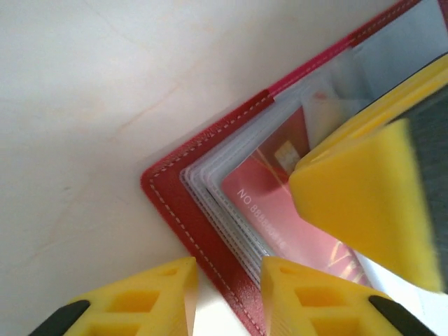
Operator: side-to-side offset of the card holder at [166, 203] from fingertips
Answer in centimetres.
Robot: 2.2 cm to the left.
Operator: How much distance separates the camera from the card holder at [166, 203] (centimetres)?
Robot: Approx. 9.5 cm.
